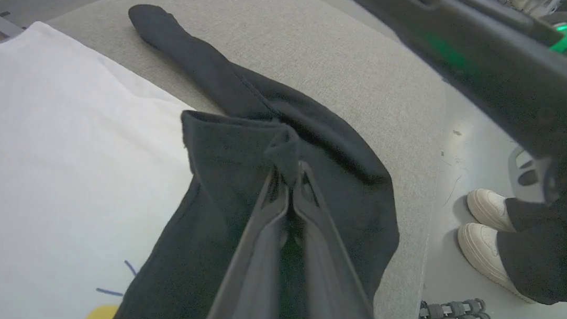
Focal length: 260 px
[request] From the camera's point of view, how much farther is point 272,49 than point 378,241? Tell me briefly.
[reply] 0.108 m behind.
[request] Checking: how far is point 171,158 from my camera right now? Tell me briefly.
[reply] Its depth is about 0.209 m.
[request] Tell me the distance from the viewpoint to point 255,107. Tell me briefly.
[reply] 0.258 m from the camera.
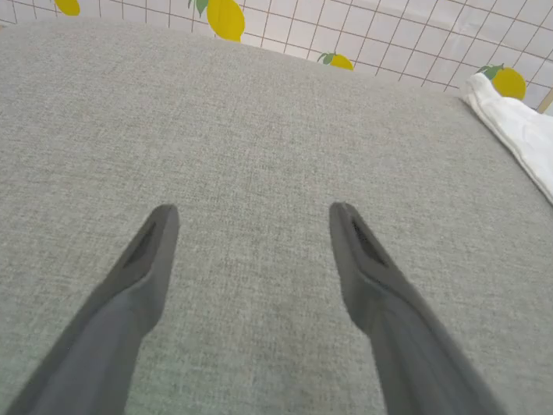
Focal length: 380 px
[request] From the camera's point of view, how much farther is point 260,133 than point 353,260? Tell me briefly.
[reply] 0.112 m behind.
[request] Checking: how far is point 375,150 from my camera right now? Tell me briefly.
[reply] Its depth is about 0.228 m.
[request] Tell me the distance from the viewpoint to point 125,280. Tell me briefly.
[reply] 0.085 m from the camera.
